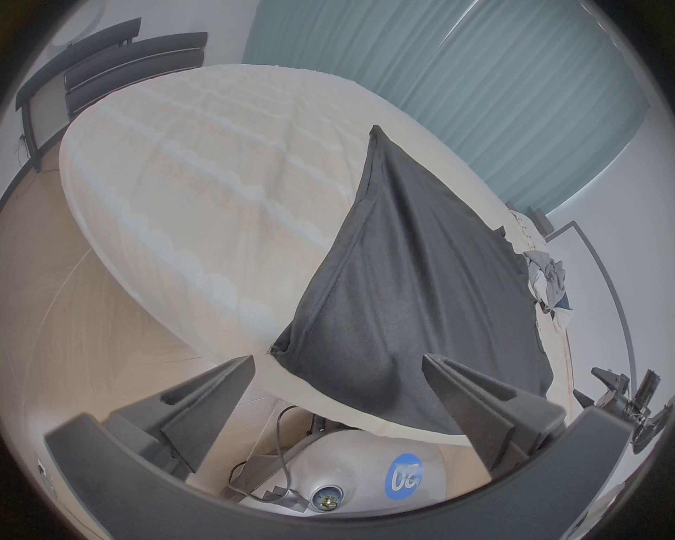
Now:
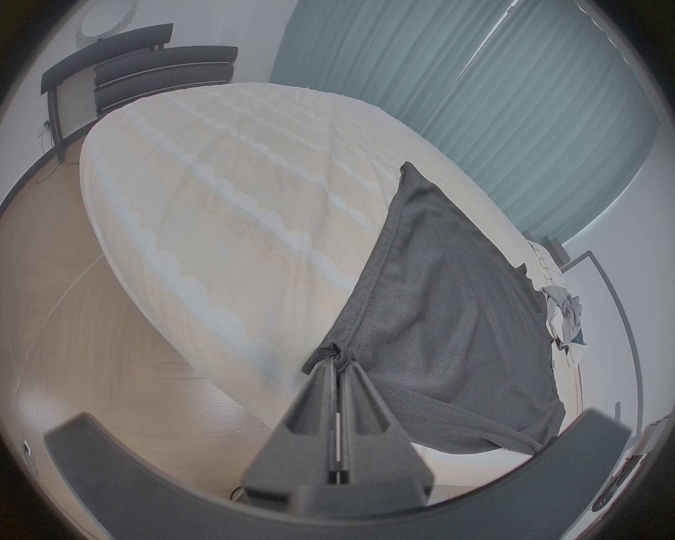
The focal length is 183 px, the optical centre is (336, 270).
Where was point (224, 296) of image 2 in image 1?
[185, 241]
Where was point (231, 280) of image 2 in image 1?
[192, 228]
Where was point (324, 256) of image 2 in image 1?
[278, 205]
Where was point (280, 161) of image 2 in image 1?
[242, 130]
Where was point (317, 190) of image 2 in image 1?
[276, 152]
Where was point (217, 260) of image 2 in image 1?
[180, 213]
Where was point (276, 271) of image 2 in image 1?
[232, 218]
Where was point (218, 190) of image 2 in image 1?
[183, 159]
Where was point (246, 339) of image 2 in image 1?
[204, 275]
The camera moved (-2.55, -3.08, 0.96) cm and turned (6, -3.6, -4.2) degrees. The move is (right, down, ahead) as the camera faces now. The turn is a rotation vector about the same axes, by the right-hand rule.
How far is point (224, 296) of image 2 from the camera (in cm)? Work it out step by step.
Same point in image 1: (185, 241)
Lens distortion: too large to triangulate
Estimated depth ≈ 9.8 cm
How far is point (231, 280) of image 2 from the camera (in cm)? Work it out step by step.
Same point in image 1: (192, 228)
Lens distortion: too large to triangulate
Estimated depth ≈ 10.3 cm
